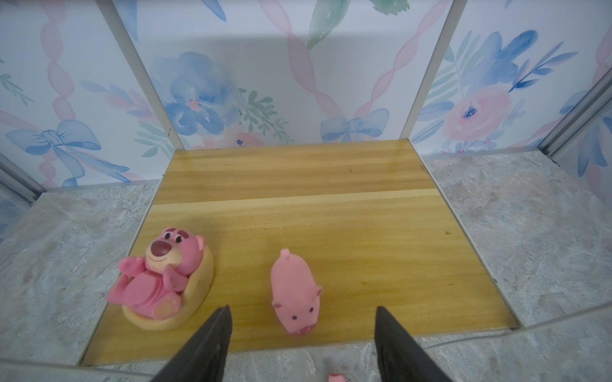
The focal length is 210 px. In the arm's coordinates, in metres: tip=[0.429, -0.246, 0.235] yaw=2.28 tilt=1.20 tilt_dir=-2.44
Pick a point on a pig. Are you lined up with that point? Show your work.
Pig: at (296, 293)
Going straight down, the gripper lands at: (301, 343)
Offset right in the picture ≈ -0.004 m
Offset up in the picture ≈ 0.020 m
Picture right, in the arm's axes = (cos(yaw), sin(yaw)) = (cos(2.28), sin(2.28)) = (-0.651, 0.759)
Picture up, in the arm's axes = (-sin(yaw), cos(yaw)) = (-0.759, -0.651)
Move = offset right × picture right + offset up × picture up = -0.004 × (-0.651, 0.759) + 0.020 × (-0.759, -0.651) = (-0.013, -0.016) m
Goal = tip + move = (0.429, -0.246) + (-0.013, -0.016) = (0.416, -0.262) m
Distance to move = √((-0.013)² + (-0.016)²) = 0.021 m
Lined up (within 0.02 m)? 0.021 ≥ 0.02, so no
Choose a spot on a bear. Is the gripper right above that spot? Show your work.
Bear: at (162, 278)
Going straight down, the gripper lands at: (301, 343)
Offset right in the picture ≈ -0.089 m
Offset up in the picture ≈ 0.027 m
Picture right, in the arm's axes = (cos(yaw), sin(yaw)) = (cos(2.28), sin(2.28)) = (-0.651, 0.759)
Picture up, in the arm's axes = (-sin(yaw), cos(yaw)) = (-0.759, -0.651)
Move = offset right × picture right + offset up × picture up = -0.089 × (-0.651, 0.759) + 0.027 × (-0.759, -0.651) = (0.037, -0.085) m
Goal = tip + move = (0.429, -0.246) + (0.037, -0.085) = (0.466, -0.331) m
Distance to move = √(0.037² + (-0.085)²) = 0.093 m
Lined up (within 0.02 m)? 0.093 ≥ 0.02, so no
